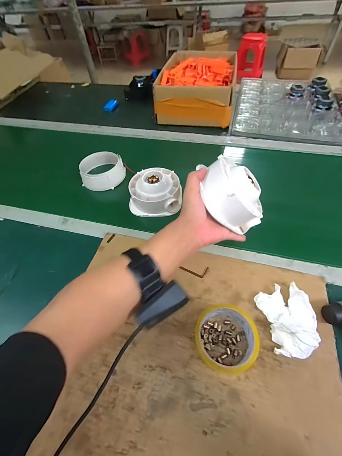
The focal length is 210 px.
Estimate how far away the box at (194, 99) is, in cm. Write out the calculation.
Edge pixels: (152, 89), (235, 89)
Physical span ≈ 32.5 cm
Span in the image = 235 − 152 = 83 px
Depth = focal length × physical span ÷ span in the image = 210 × 32.5 ÷ 83 = 82.2 cm
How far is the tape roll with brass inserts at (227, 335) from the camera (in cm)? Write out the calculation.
Edge pixels: (227, 304), (227, 373)
Physical span ≈ 10.6 cm
Span in the image = 373 − 304 = 69 px
Depth = focal length × physical span ÷ span in the image = 210 × 10.6 ÷ 69 = 32.3 cm
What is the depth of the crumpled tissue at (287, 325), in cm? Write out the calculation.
Edge pixels: (275, 283), (305, 359)
Physical span ≈ 13.4 cm
Span in the image = √((305 − 275)² + (359 − 283)²) = 82 px
Depth = focal length × physical span ÷ span in the image = 210 × 13.4 ÷ 82 = 34.3 cm
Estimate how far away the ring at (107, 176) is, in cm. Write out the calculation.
Edge pixels: (79, 171), (126, 171)
Physical span ≈ 13.8 cm
Span in the image = 126 − 79 = 47 px
Depth = focal length × physical span ÷ span in the image = 210 × 13.8 ÷ 47 = 61.7 cm
